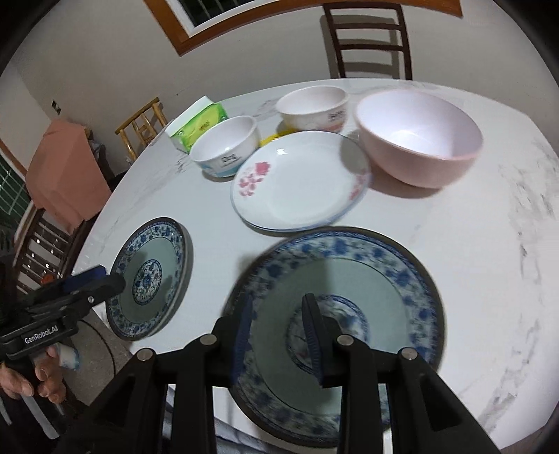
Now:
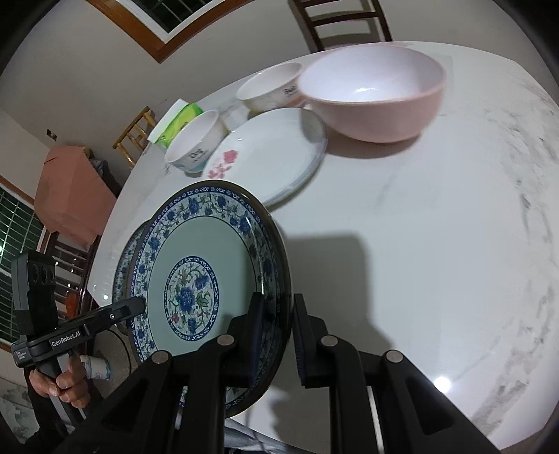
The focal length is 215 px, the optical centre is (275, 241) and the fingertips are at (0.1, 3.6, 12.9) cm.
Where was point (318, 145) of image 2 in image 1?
[360, 177]
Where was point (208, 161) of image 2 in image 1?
[239, 169]
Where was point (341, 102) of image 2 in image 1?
[397, 146]
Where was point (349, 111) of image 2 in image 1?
[401, 155]
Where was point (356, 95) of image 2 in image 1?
[402, 138]
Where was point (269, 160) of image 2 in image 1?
[304, 180]
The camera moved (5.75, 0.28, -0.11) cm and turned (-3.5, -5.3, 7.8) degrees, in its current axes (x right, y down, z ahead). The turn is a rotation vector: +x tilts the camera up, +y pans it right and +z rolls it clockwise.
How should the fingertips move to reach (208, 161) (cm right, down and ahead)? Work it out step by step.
Same point in image 1: (239, 169)
Lens distortion: too large to triangulate
Estimated depth ≈ 27.7 cm
Right of the camera ≈ -9.5 cm
Down from the camera ≈ -11.2 cm
Offset = (right, down, depth) − fingertips = (-9.5, -11.2, 27.7) − (0.1, 3.6, 12.9) = (-9.6, -14.8, 14.8) cm
Is that point where the fingertips would close? no
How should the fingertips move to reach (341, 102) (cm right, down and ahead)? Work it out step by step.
Same point in image 1: (397, 146)
Lens distortion: too large to triangulate
Estimated depth ≈ 12.7 cm
Right of the camera ≈ 4.8 cm
Down from the camera ≈ -10.1 cm
Offset = (right, down, depth) − fingertips = (4.8, -10.1, 12.7) − (0.1, 3.6, 12.9) = (4.7, -13.7, -0.2) cm
Is that point where the fingertips would close? no
